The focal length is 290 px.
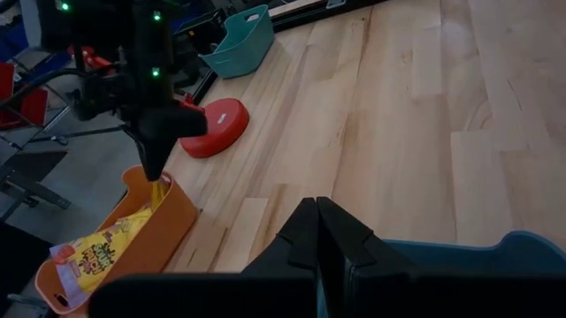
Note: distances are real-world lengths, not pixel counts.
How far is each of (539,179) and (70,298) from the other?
0.551 metres

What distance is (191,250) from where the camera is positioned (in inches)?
16.16

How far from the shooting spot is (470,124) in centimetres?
35.6

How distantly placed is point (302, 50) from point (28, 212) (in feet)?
10.316

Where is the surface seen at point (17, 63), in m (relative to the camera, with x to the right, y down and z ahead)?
(-3.262, -1.201, 3.460)

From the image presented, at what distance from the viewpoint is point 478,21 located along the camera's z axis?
47.8 centimetres

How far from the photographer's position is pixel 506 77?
1.255 feet

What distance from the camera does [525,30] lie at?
1.388 ft

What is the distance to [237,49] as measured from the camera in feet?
2.140

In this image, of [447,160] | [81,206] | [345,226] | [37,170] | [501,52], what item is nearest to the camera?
[345,226]

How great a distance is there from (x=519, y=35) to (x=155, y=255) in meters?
0.617

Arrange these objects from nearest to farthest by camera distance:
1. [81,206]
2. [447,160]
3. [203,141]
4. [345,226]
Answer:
[345,226]
[447,160]
[203,141]
[81,206]

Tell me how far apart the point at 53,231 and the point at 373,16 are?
8.844ft

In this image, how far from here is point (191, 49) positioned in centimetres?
262.4

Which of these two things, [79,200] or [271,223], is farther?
[79,200]

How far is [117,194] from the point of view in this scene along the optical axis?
219.6 centimetres

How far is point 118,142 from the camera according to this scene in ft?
9.192

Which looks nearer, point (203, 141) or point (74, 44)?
point (74, 44)

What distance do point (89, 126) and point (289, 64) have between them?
142.62 inches

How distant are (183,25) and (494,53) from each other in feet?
8.814

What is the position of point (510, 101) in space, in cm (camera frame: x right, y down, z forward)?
(28.3, -7.6, 35.5)

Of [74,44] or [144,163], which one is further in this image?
[144,163]

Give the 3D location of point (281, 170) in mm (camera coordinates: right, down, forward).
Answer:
(-5, 13, 441)
